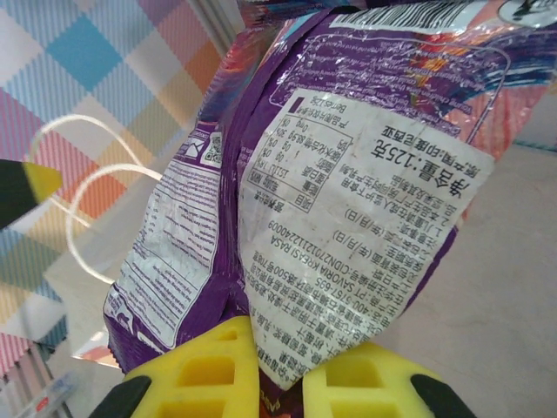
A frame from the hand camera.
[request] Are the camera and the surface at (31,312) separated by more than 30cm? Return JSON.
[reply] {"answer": true}
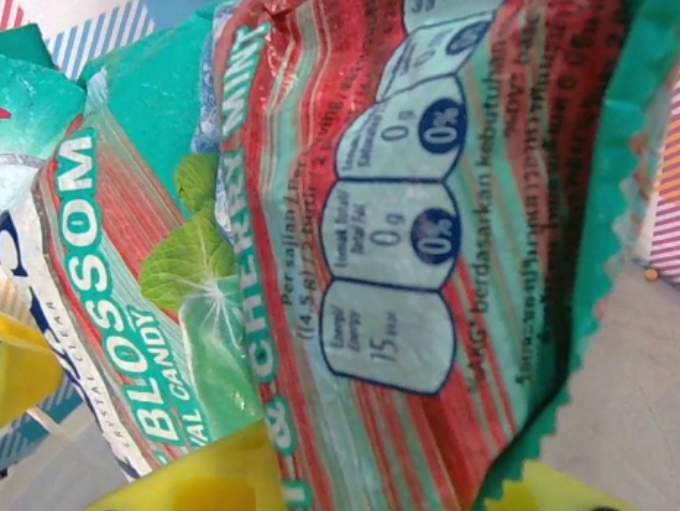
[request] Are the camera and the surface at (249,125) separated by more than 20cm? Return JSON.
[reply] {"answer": false}
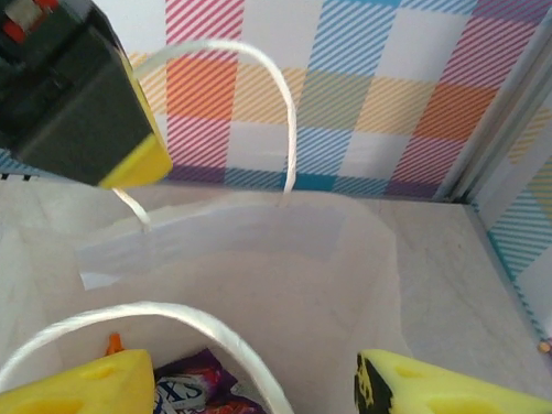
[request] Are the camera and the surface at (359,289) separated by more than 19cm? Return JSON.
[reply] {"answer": true}
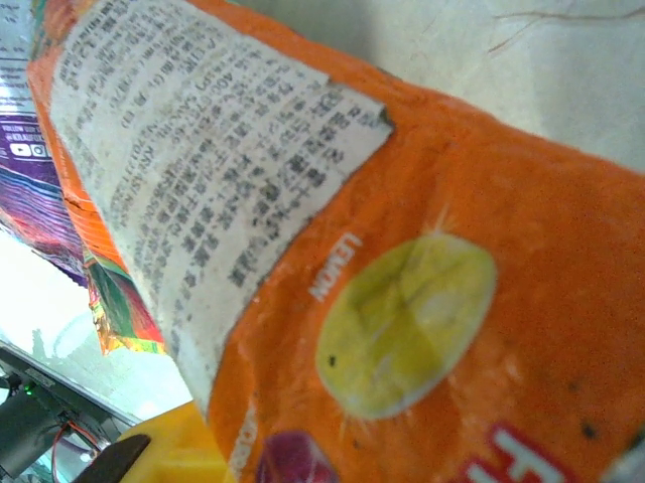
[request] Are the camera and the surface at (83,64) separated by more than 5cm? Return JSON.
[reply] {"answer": true}
